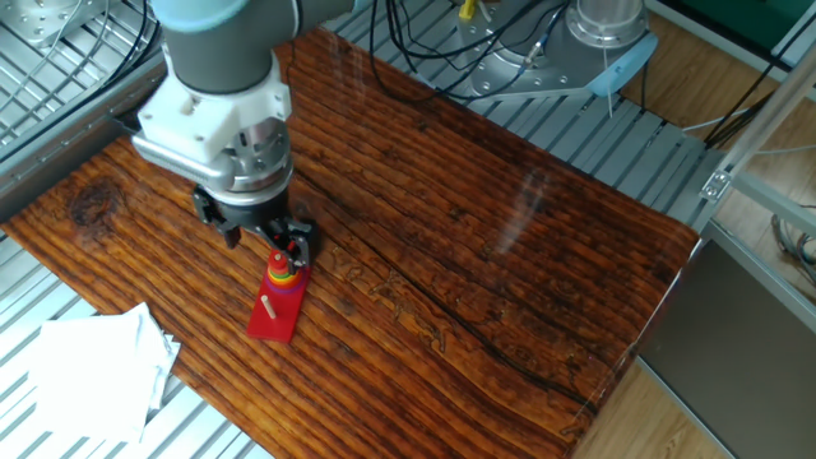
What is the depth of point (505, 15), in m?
0.959
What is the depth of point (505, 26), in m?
0.971
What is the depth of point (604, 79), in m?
0.869
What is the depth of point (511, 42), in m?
0.982
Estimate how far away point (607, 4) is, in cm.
76.8
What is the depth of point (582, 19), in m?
0.823
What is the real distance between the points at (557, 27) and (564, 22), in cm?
1.2
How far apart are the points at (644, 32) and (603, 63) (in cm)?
6.6
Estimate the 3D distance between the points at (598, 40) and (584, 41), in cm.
2.1
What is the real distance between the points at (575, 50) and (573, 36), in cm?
2.3
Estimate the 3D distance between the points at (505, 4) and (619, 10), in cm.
22.3
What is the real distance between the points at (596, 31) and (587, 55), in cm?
4.6
